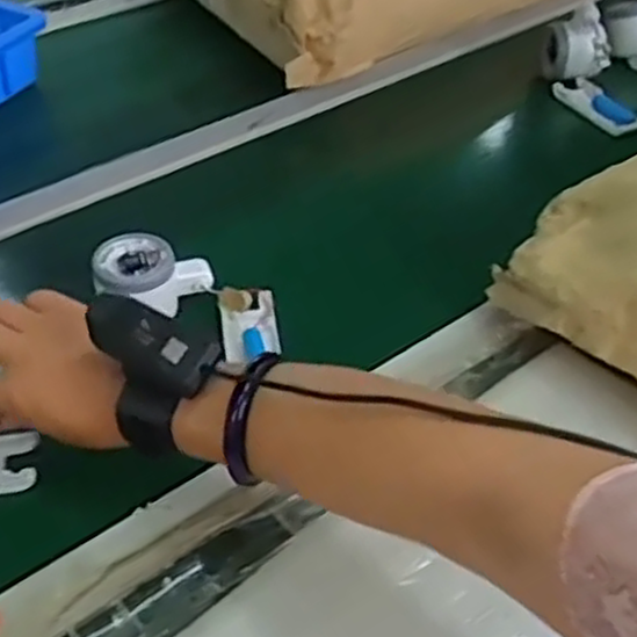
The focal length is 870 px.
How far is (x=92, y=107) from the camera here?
102.9 centimetres

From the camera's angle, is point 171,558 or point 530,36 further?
point 530,36

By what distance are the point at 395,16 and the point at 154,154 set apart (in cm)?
31.8

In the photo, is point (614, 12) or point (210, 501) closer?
point (210, 501)

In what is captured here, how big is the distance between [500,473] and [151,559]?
0.229m

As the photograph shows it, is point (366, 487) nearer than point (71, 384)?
Yes

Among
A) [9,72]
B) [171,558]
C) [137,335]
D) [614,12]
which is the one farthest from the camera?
[614,12]

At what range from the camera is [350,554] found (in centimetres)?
48.4

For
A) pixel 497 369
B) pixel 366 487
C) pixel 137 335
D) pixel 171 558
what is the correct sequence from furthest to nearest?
1. pixel 497 369
2. pixel 171 558
3. pixel 137 335
4. pixel 366 487

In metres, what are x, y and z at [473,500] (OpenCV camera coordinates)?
(0.060, 0.072, 0.349)

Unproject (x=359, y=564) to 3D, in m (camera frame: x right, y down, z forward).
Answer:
(0.021, 0.135, 0.479)

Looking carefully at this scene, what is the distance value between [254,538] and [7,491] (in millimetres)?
152

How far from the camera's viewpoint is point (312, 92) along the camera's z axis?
881mm

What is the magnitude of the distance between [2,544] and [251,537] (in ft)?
0.471

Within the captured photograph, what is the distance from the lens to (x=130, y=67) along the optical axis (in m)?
1.048

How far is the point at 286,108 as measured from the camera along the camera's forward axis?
0.853m

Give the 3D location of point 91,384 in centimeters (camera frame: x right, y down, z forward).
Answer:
(-13.1, 3.8, 48.7)

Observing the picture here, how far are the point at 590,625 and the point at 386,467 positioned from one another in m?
0.101

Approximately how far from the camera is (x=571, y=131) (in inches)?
36.26

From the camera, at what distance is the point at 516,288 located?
0.609 metres

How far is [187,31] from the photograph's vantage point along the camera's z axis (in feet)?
3.459

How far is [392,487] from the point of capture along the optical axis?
0.376m

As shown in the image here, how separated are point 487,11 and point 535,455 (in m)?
0.769
